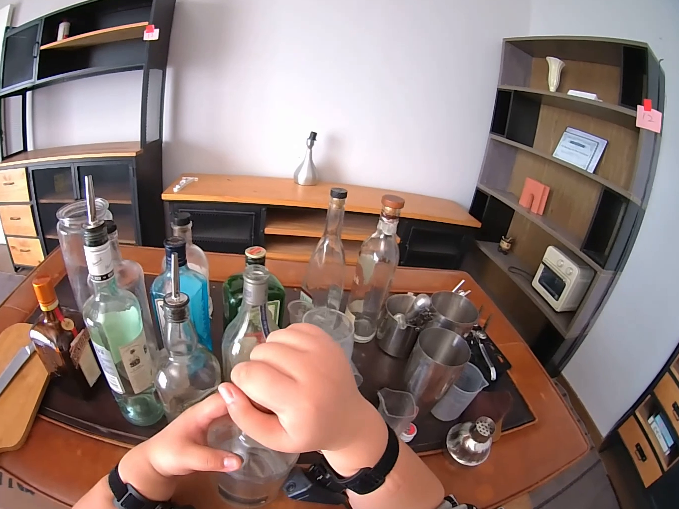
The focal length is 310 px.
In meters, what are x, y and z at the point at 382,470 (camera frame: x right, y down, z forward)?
(0.045, 0.192, 0.223)

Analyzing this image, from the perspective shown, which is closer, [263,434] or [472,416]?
[263,434]

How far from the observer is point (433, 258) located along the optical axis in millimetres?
1875

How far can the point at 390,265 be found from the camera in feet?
1.816

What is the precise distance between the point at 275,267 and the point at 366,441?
610 mm

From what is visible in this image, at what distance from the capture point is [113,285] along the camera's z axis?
275 mm

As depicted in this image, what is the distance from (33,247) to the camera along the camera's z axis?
45.56 inches

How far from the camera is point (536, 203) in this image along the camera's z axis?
1.654 metres

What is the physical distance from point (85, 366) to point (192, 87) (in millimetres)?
1622

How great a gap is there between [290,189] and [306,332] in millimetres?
1552

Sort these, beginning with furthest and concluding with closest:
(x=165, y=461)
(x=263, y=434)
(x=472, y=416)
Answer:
1. (x=472, y=416)
2. (x=165, y=461)
3. (x=263, y=434)

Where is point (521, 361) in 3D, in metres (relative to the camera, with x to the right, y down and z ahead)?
(0.467, 0.262, 0.636)

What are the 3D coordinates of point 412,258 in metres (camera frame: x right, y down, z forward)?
(0.440, 0.022, 1.803)

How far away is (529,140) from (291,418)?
227.4cm

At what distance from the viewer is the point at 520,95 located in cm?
153.0

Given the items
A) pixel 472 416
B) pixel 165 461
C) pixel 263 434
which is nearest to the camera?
pixel 263 434

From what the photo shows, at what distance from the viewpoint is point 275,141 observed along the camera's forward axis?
64.26 inches

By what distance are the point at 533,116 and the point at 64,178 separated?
3.060 meters

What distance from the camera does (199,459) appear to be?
192 mm

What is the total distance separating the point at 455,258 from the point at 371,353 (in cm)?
146.2

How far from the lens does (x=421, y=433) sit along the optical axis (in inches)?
17.23
